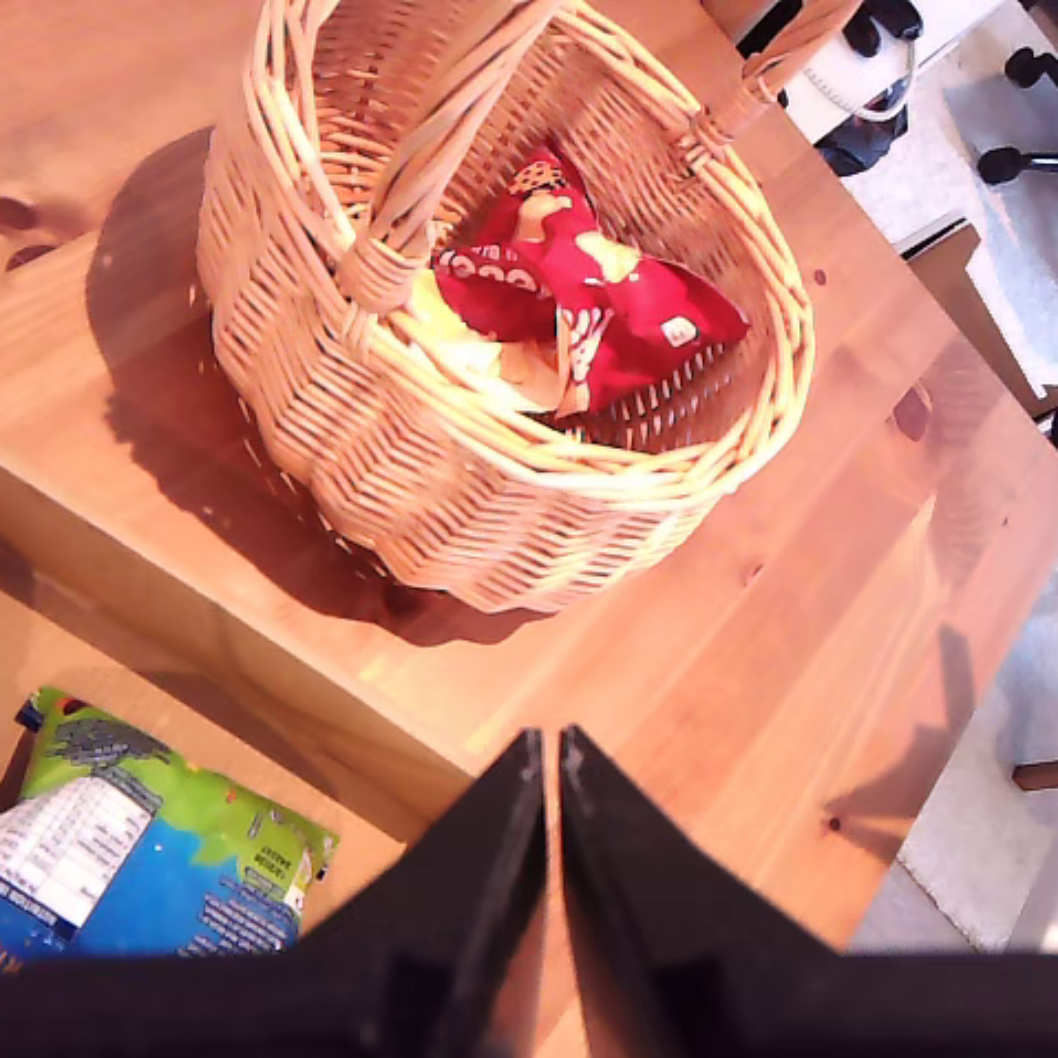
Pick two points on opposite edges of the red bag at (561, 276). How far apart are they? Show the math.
Actual size ≈ 9.3 cm
Opposite edges: (491, 208), (666, 380)
Size in the image = √((666 − 491)² + (380 − 208)²) = 245 px
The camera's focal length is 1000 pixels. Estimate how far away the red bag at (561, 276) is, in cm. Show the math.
Depth = focal length × actual size ÷ size in the image = 1000 × 9.3 ÷ 245 = 38.0 cm
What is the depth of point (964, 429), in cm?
57.1
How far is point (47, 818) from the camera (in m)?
0.26
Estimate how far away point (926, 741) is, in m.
0.48
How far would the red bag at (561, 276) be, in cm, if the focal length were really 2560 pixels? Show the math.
Depth = focal length × actual size ÷ size in the image = 2560 × 9.3 ÷ 245 = 97.2 cm
